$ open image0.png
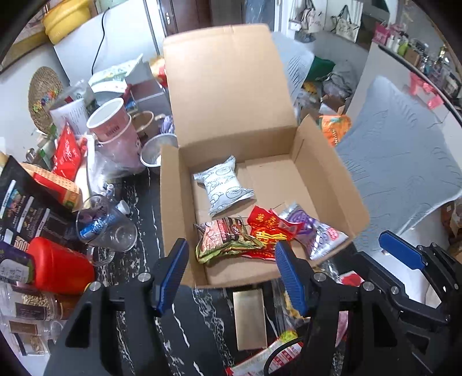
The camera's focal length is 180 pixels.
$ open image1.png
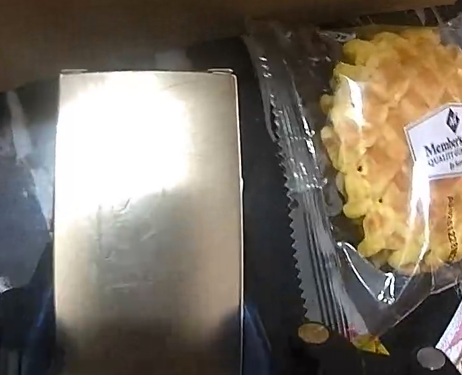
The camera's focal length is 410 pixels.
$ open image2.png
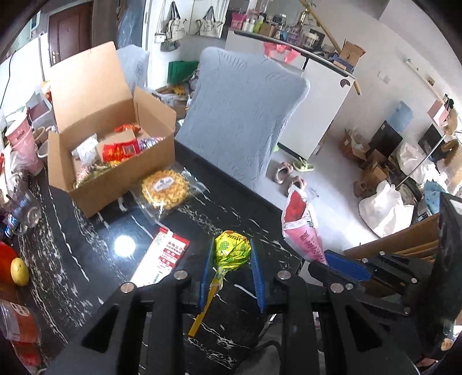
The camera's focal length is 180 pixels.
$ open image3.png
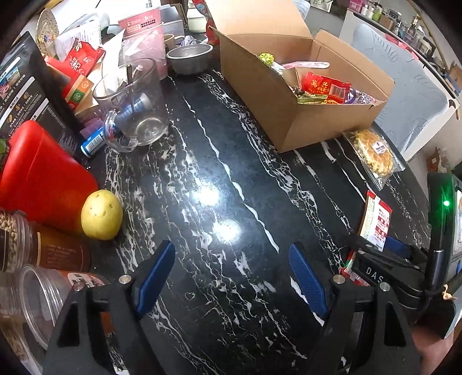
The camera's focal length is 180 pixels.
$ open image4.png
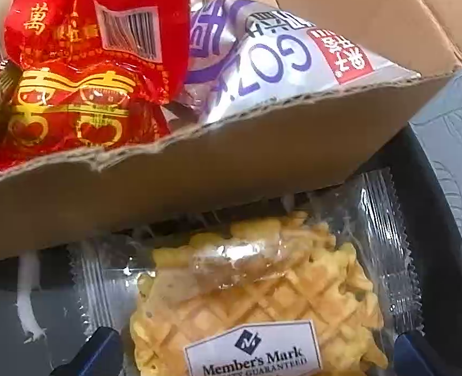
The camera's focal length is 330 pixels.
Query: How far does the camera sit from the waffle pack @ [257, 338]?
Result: 92 millimeters
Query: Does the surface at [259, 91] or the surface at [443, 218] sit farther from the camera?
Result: The surface at [443, 218]
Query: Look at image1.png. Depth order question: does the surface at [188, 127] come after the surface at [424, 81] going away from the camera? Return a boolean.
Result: False
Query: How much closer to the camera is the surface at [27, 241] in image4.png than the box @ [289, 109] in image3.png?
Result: 63 millimeters
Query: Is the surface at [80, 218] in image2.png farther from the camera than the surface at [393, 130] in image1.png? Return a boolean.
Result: True
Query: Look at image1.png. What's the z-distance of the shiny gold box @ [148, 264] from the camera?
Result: 90 millimeters
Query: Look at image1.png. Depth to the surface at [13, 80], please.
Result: 113 millimeters
